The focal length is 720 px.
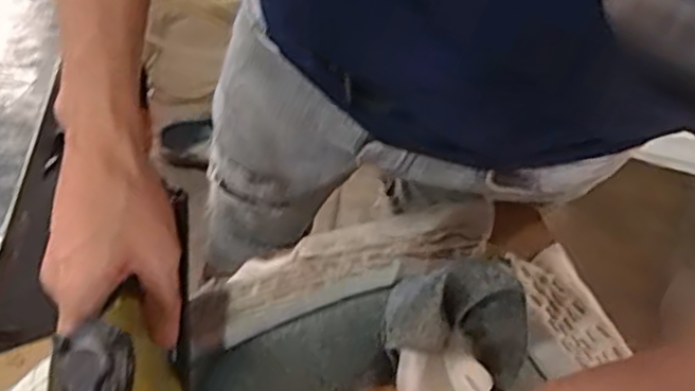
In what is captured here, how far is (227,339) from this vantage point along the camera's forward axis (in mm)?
508

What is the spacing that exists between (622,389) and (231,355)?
0.281 meters

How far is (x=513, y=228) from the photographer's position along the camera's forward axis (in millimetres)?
607

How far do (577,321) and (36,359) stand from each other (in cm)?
41.0

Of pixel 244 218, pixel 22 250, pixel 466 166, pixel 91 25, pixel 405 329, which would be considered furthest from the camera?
pixel 22 250

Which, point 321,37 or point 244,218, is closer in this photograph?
point 321,37

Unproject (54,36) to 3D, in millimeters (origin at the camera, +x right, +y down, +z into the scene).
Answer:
(-408, -221, 963)

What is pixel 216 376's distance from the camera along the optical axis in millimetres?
493

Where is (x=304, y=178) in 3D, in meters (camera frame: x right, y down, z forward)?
(-0.044, -0.016, 0.696)

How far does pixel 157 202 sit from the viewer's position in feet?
1.307

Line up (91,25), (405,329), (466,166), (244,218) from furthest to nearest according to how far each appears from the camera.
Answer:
(244,218)
(466,166)
(405,329)
(91,25)

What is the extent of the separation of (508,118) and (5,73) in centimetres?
77.7

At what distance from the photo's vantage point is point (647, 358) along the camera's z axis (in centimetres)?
30.2

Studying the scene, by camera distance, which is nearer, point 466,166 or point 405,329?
point 405,329

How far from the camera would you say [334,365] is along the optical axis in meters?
0.498

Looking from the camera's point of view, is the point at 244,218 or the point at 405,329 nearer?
the point at 405,329

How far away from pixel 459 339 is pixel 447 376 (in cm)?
2.7

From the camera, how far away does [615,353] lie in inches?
20.24

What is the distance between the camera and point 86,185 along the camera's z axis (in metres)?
0.389

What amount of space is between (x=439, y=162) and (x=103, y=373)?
0.289m

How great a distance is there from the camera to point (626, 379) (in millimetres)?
301

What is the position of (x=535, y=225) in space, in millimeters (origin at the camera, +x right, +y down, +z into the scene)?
(150, 24, 606)

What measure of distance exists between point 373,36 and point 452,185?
200 millimetres
